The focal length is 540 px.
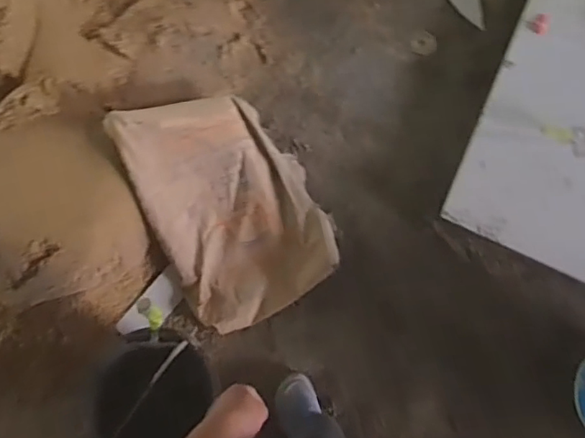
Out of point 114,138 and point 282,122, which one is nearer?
point 114,138

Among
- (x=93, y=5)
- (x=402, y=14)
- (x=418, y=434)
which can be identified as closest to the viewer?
(x=418, y=434)

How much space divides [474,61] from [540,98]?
0.241 metres

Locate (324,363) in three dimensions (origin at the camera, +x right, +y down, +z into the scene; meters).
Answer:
(0.091, 0.388, 1.516)

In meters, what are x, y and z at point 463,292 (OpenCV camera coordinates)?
(0.492, 0.209, 1.552)

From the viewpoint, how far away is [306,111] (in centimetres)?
175.5

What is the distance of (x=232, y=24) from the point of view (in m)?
1.750

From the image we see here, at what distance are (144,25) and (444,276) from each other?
46.69 inches

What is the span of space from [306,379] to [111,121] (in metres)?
0.849

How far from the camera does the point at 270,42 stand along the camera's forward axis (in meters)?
1.827

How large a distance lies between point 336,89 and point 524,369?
1010mm

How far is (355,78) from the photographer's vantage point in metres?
1.767

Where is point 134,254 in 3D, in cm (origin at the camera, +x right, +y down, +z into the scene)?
(-42.1, 9.1, 151.6)

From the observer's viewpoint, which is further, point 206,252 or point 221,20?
point 221,20

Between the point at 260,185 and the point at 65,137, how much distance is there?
20.97 inches

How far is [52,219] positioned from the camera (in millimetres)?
1468

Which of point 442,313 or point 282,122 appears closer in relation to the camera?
point 442,313

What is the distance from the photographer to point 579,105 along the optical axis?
1.854 meters

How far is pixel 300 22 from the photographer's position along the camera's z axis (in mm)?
1909

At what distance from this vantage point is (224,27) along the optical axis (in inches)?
68.61

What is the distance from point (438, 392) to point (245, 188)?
77.0 centimetres

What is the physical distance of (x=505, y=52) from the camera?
1658mm

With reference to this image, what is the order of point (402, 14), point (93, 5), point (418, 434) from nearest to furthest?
point (418, 434), point (93, 5), point (402, 14)
